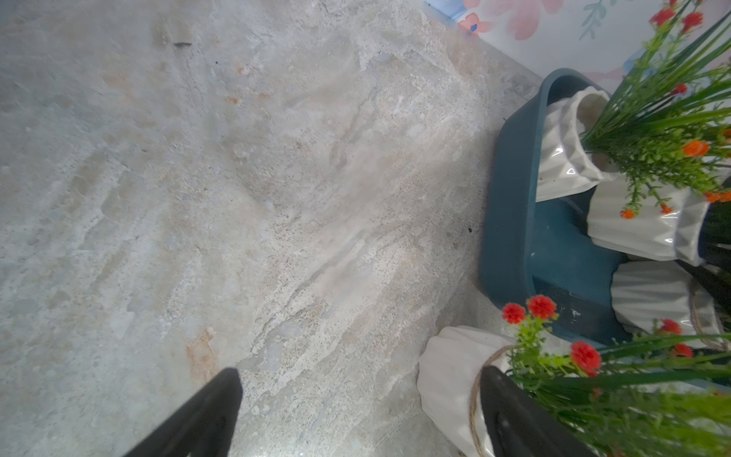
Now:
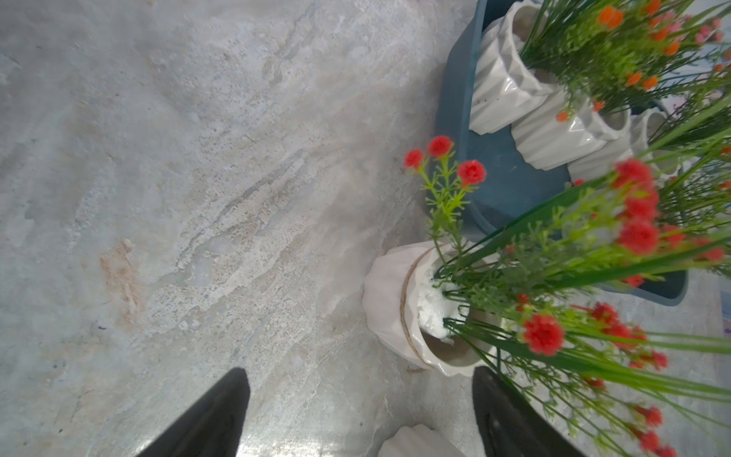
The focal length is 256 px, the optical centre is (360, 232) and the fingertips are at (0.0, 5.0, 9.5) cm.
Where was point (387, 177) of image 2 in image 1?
[440, 253]
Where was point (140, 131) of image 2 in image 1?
[223, 222]
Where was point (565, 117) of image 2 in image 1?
[631, 215]
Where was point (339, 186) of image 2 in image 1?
[396, 264]
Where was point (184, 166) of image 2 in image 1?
[260, 253]
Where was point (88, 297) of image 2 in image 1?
[175, 384]
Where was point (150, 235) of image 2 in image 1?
[229, 322]
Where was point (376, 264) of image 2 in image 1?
[430, 343]
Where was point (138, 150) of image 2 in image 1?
[221, 240]
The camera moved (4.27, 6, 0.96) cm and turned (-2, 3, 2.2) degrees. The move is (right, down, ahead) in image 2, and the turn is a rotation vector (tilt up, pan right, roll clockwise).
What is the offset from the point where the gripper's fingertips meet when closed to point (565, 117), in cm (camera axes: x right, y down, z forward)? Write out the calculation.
Match in image 1: (631, 215)
Lens distortion: small, but non-square pixels can throw off triangulation
Depth ≈ 21.1 cm
Right of the camera ≈ 16.9 cm
Down from the camera ≈ -8.9 cm
Offset = (right, down, depth) - fingertips = (16.9, -8.9, 21.1) - (0.0, 5.0, 9.5) = (16.9, -13.9, 11.6) cm
Between the fingers? no
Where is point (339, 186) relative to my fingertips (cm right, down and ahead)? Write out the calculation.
Match in image 1: (396, 264)
Lens distortion: small, but non-square pixels can throw off triangulation
Depth ≈ 24.0 cm
Right of the camera ≈ -2.0 cm
Down from the camera ≈ -4.0 cm
Offset = (right, down, depth) - fingertips = (-2.0, -4.0, 24.0) - (0.0, 5.0, 9.5) = (-2.0, -9.0, 14.5) cm
Between the fingers? no
